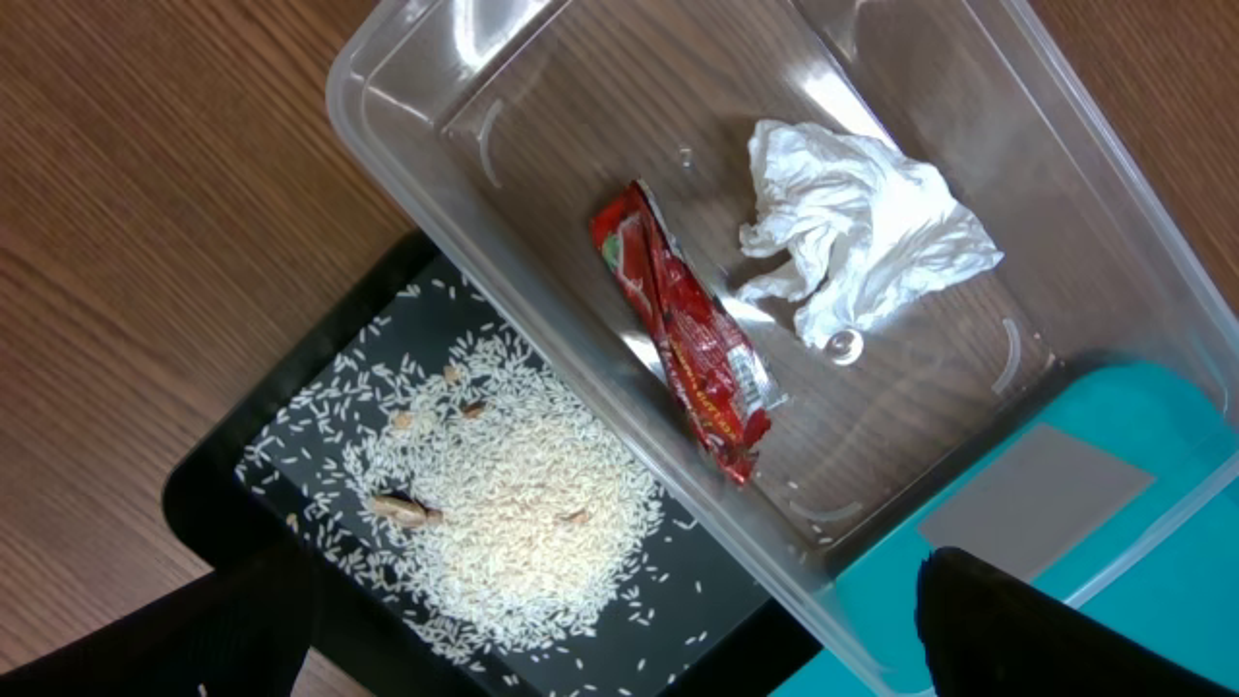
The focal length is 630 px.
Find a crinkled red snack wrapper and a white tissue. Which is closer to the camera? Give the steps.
Crinkled red snack wrapper: pixel (721, 384), depth ~ 29.0 cm
White tissue: pixel (872, 223), depth ~ 24.7 cm
Depths: 24.7 < 29.0
Answer: white tissue
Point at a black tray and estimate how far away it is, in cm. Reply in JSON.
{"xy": [229, 515], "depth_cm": 29.8}
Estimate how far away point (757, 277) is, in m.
0.283
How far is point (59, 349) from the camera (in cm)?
29.4
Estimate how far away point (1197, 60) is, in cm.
30.3
